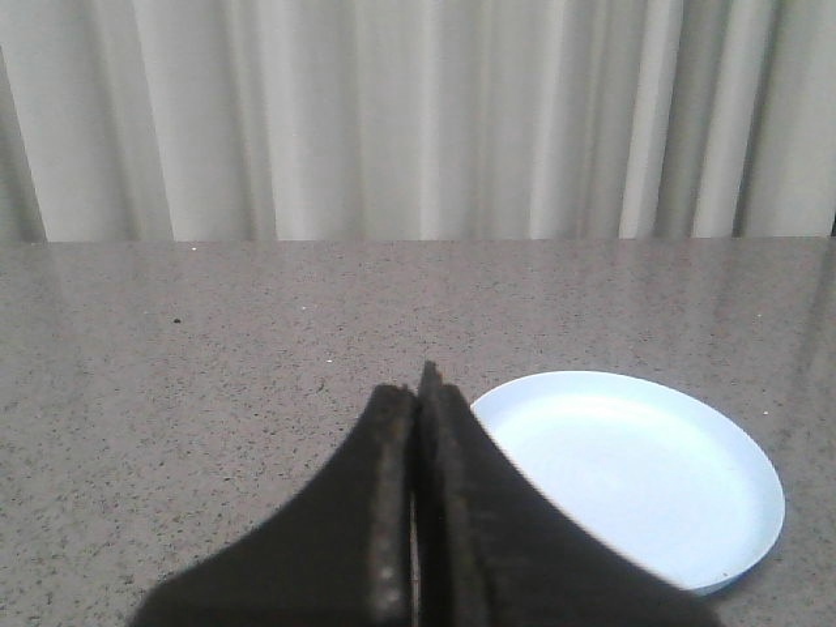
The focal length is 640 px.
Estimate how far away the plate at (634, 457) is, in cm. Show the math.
Real size ≈ 17.9 cm
Edges: (518, 379), (767, 550)
Apparent size = √((767 − 518)² + (550 − 379)²) = 302 px
Depth = focal length × real size ÷ apparent size = 640 × 17.9 ÷ 302 = 37.9 cm
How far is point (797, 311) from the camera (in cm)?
57.4
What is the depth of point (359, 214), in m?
0.778
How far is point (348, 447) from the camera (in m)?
0.094
